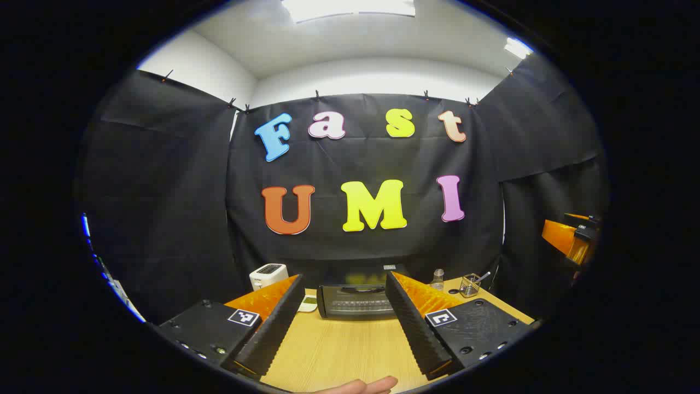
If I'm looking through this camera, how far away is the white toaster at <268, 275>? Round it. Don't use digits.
sixty-one centimetres
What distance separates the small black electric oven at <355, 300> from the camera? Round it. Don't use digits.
forty-nine centimetres
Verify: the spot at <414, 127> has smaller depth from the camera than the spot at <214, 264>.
no
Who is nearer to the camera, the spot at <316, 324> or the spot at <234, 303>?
the spot at <234, 303>
